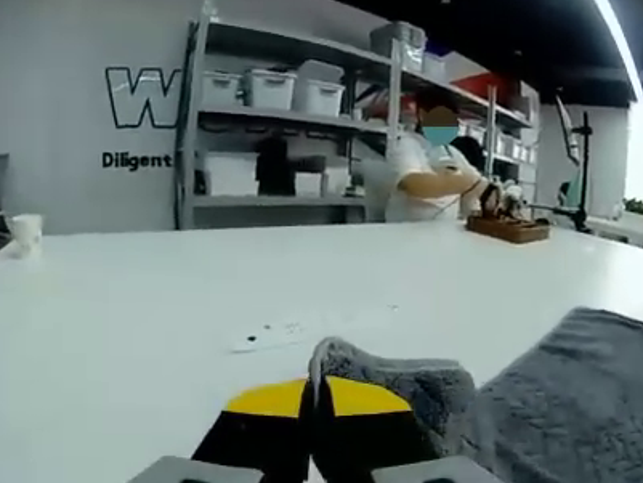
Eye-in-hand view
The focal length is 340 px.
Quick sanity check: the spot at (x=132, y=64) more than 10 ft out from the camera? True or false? false
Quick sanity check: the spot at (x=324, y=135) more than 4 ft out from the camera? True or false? true
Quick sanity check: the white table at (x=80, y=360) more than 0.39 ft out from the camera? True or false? true
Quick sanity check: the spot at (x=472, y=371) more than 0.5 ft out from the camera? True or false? true
